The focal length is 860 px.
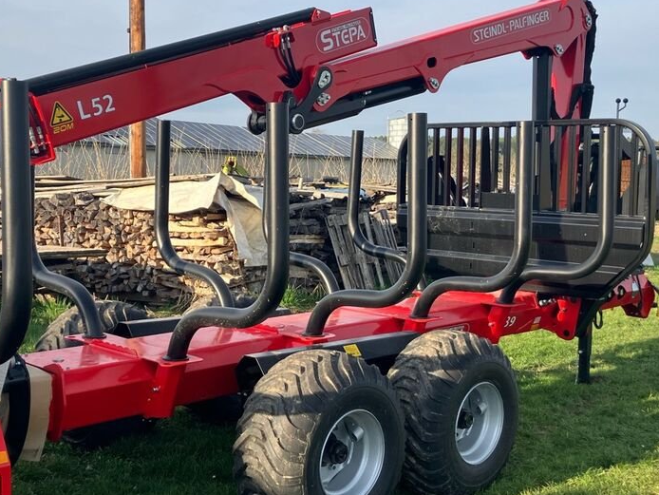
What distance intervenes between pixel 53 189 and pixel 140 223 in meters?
2.38

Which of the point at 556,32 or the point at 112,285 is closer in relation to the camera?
the point at 556,32

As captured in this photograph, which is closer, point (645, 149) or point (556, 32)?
point (645, 149)

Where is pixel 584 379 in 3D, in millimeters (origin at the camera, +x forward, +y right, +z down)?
(7242, 2098, 1089)

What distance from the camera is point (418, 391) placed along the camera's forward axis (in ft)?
14.5

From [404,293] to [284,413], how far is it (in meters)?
0.95

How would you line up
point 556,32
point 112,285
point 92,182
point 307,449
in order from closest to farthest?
point 307,449 < point 556,32 < point 112,285 < point 92,182

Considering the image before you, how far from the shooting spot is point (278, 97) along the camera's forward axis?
4869 millimetres

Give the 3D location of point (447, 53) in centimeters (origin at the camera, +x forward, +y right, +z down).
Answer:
(580, 78, -129)

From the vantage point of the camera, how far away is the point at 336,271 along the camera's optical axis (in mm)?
11465

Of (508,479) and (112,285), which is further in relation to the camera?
(112,285)

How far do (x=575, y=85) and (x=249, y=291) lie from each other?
4429 millimetres

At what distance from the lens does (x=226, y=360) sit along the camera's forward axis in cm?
436

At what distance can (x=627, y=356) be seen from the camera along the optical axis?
27.6 ft

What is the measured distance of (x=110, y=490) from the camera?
4452mm

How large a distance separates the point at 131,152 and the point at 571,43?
8.89m

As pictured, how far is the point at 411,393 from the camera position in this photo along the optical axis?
4420 millimetres

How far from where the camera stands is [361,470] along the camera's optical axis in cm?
419

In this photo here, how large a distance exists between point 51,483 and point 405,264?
2207 mm

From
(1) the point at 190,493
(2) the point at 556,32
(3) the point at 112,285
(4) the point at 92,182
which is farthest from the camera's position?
(4) the point at 92,182

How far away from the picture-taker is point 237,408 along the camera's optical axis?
5.50 m

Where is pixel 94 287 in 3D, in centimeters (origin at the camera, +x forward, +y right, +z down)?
(989, -274, 47)

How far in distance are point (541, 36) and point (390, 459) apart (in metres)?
3.69
